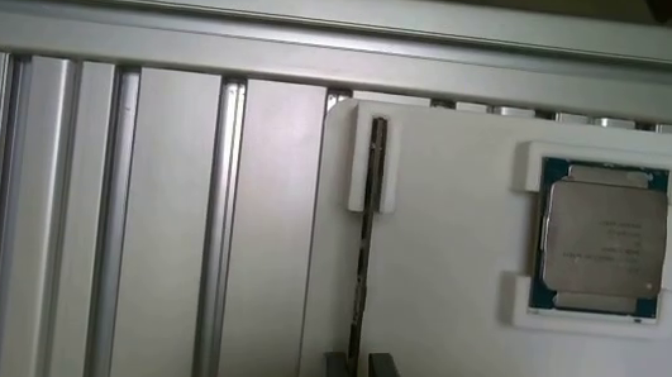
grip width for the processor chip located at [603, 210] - 4.4 centimetres
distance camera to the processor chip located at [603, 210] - 17.0 centimetres
